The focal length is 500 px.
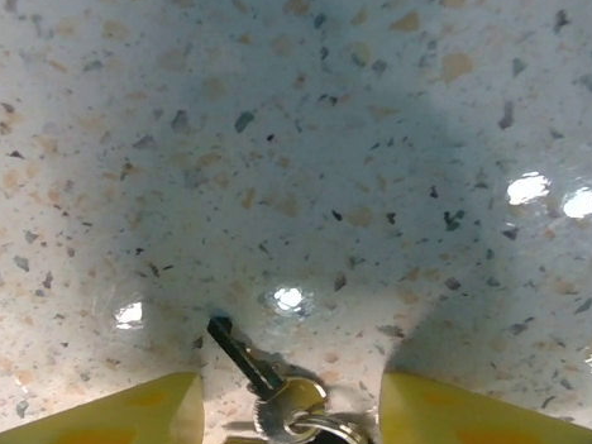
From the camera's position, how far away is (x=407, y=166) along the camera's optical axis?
7.3 centimetres

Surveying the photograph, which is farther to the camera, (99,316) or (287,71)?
(99,316)

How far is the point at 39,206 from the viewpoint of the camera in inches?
3.16

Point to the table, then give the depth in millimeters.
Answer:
(282,94), 69 millimeters

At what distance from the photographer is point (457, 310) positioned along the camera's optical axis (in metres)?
0.083

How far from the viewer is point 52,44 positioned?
0.223ft

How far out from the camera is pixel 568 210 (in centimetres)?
7.4

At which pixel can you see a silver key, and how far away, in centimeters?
(285, 400), 9.5 centimeters

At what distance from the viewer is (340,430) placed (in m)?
0.096

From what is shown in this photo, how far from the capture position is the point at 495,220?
7.5cm

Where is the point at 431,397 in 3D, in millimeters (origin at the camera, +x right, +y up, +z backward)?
(22, -28, -79)

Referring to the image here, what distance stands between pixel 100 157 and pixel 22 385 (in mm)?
56

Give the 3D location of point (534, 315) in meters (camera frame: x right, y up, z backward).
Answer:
(0.040, -0.015, -0.083)

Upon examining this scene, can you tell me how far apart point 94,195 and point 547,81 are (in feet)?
0.225

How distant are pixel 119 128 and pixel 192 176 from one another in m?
0.013

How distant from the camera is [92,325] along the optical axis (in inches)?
3.59

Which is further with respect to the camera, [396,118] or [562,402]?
[562,402]
